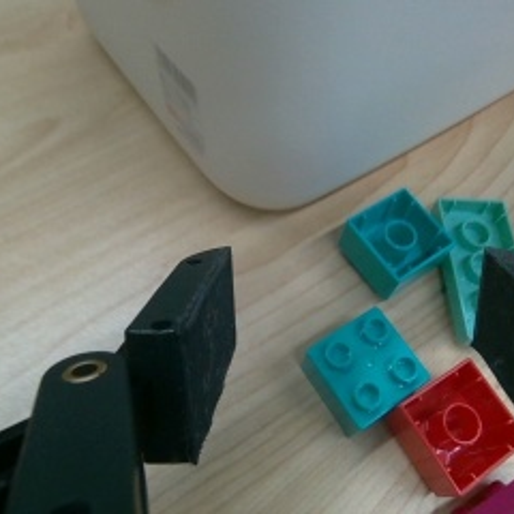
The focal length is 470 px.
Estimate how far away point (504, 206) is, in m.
0.204
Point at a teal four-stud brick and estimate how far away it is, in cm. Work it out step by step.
Pixel: (365, 371)
Edge pixels: (323, 399), (404, 339)
Span in pixels = √((404 − 323)² + (399 − 339)²) = 101 px
Actual span ≈ 3.5 cm
Distance = focal length × actual span ÷ span in pixels = 470 × 3.5 ÷ 101 = 16.3 cm
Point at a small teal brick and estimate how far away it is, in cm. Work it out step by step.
Pixel: (392, 243)
Edge pixels: (354, 268), (431, 217)
Span in pixels = √((431 − 354)² + (268 − 217)²) = 92 px
Actual span ≈ 3.7 cm
Distance = focal length × actual span ÷ span in pixels = 470 × 3.7 ÷ 92 = 18.9 cm
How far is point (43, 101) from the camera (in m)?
0.212
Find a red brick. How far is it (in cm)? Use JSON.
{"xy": [457, 422], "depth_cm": 15.5}
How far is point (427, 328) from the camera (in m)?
0.187
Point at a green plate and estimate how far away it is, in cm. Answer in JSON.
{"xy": [472, 258], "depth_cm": 19.1}
